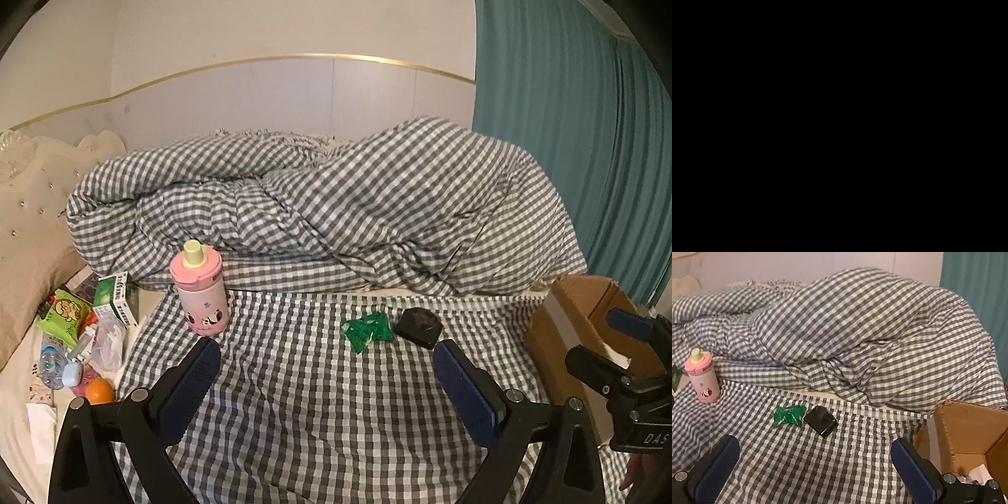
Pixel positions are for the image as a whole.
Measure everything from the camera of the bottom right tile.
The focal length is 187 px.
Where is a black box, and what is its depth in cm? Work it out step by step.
Location: (820, 420)
Opposite edges: (813, 429), (829, 412)
Apparent span = √((829 - 813)² + (429 - 412)²) = 23 px
Actual span ≈ 5.0 cm
Depth = focal length · actual span / apparent span = 187 · 5.0 / 23 = 40.7 cm
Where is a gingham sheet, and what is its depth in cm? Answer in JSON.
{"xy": [804, 482], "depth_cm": 31.0}
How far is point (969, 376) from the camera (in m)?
0.365
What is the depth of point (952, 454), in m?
0.182
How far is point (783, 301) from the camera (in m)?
0.414
